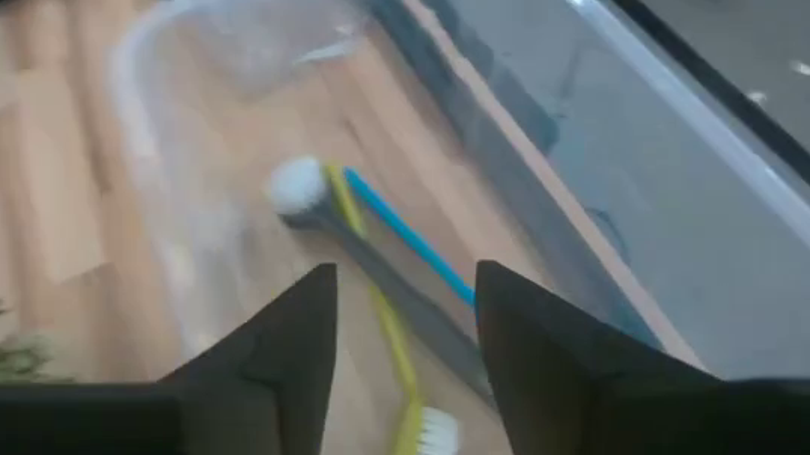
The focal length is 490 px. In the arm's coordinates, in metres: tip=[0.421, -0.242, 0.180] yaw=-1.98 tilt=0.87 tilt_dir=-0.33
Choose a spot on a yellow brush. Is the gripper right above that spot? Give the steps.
Yellow brush: at (396, 354)
Spot straight below the gripper: (413, 390)
Error right in the image ≈ -0.008 m
Error up in the image ≈ 0.019 m
Image right, in the arm's axes = (cos(yaw), sin(yaw)) = (cos(-1.98), sin(-1.98)) = (-0.398, -0.917)
Image up, in the arm's axes = (-sin(yaw), cos(yaw)) = (0.917, -0.398)
Move = error right · image right + error up · image up = -0.008 · (-0.398, -0.917) + 0.019 · (0.917, -0.398) = (0.021, 0.000) m
Target = tip + move = (0.421, -0.242) + (0.021, 0.000) = (0.442, -0.242) m
Length of the move = √(0.021² + 0.000²) = 0.021 m
Lined up (within 0.02 m)? 0.021 ≥ 0.02, so no
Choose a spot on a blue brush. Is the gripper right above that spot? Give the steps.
Blue brush: at (413, 240)
Spot straight below the gripper: (413, 390)
Error right in the image ≈ 0.003 m
Error up in the image ≈ 0.088 m
Image right, in the arm's axes = (cos(yaw), sin(yaw)) = (cos(-1.98), sin(-1.98)) = (-0.398, -0.917)
Image up, in the arm's axes = (-sin(yaw), cos(yaw)) = (0.917, -0.398)
Move = error right · image right + error up · image up = 0.003 · (-0.398, -0.917) + 0.088 · (0.917, -0.398) = (0.080, -0.038) m
Target = tip + move = (0.421, -0.242) + (0.080, -0.038) = (0.501, -0.280) m
Length of the move = √(0.080² + (-0.038)²) = 0.089 m
Lined up (within 0.02 m)? 0.089 ≥ 0.02, so no
